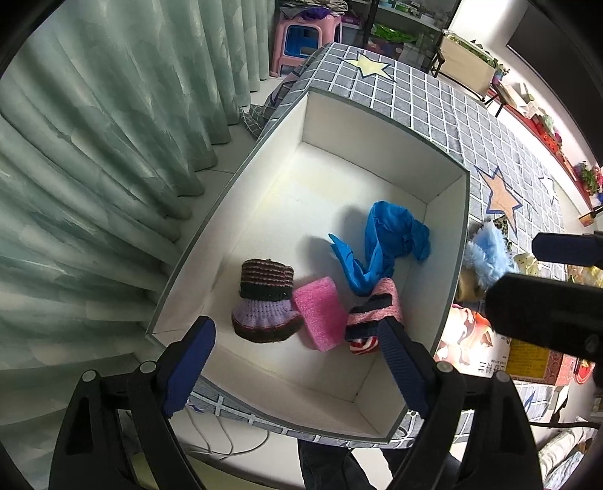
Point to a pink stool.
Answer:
(307, 38)

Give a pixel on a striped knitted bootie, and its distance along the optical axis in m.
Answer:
(266,302), 0.193 m

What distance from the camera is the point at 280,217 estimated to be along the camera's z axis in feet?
0.856

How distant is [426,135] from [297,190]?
10.43 inches

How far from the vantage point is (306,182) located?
0.898ft

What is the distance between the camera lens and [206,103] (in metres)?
0.655

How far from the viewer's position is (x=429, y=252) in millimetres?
223

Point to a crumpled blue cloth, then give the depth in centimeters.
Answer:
(381,249), 23.6 centimeters

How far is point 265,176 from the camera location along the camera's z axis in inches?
9.10

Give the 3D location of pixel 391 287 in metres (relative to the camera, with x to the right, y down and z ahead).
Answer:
(0.085, 0.027, 0.194)

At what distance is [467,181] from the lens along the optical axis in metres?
0.188

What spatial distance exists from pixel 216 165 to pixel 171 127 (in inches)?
13.22

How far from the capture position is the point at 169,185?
703mm

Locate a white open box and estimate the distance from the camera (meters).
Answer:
[458, 241], 0.174 meters

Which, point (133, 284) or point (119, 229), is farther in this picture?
point (133, 284)

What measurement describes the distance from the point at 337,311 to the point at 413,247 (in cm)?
11.1

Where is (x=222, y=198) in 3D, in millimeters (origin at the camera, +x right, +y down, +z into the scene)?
(-54, -43, 163)

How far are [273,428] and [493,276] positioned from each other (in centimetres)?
29.9

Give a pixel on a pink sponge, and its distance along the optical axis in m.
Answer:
(320, 317), 0.218 m

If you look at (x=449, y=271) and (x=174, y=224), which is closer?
(x=449, y=271)

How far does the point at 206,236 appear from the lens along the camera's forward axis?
0.166 metres

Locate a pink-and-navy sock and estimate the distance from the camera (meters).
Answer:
(371, 317), 0.184 meters

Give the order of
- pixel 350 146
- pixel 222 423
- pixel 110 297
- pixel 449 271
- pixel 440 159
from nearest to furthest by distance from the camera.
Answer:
pixel 449 271 → pixel 440 159 → pixel 350 146 → pixel 110 297 → pixel 222 423
